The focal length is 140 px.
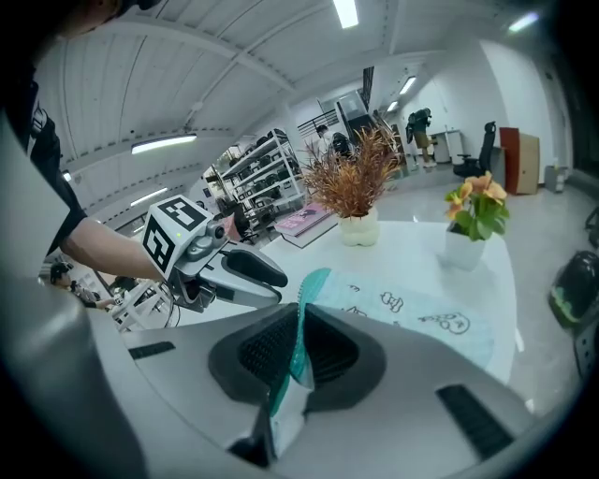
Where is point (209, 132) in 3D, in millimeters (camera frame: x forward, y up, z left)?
(2389, 2318, 2057)

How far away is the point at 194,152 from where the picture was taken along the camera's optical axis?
2.870 metres

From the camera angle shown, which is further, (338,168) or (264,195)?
(264,195)

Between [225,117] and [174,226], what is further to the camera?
[225,117]

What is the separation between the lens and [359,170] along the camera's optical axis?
23.8cm

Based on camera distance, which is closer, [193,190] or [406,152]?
[406,152]

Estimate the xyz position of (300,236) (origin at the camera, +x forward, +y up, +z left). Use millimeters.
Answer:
(449, 1, 2)

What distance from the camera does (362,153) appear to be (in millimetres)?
234

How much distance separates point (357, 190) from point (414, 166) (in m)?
4.289

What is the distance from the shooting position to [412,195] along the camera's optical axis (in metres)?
2.101

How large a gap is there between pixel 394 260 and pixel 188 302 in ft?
1.148

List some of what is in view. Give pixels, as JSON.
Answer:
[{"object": "pouch", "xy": [411, 312]}]

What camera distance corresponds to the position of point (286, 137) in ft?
8.626

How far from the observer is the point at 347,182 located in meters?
0.254

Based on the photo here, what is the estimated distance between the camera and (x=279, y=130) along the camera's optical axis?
8.038 ft

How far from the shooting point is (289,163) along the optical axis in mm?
2616

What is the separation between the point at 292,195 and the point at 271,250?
2.492m

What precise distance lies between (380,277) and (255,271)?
217 mm
